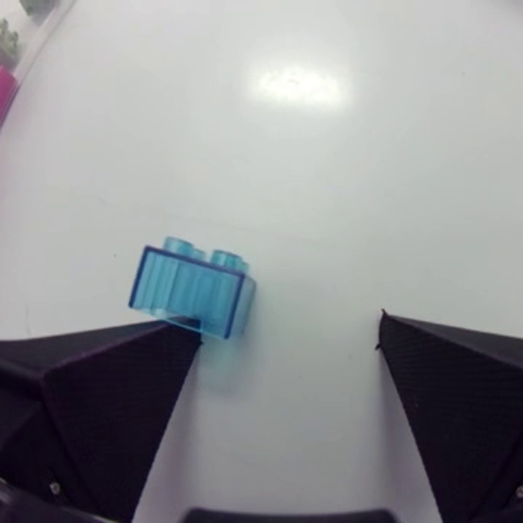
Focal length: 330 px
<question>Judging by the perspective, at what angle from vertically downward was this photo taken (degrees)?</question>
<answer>9</answer>
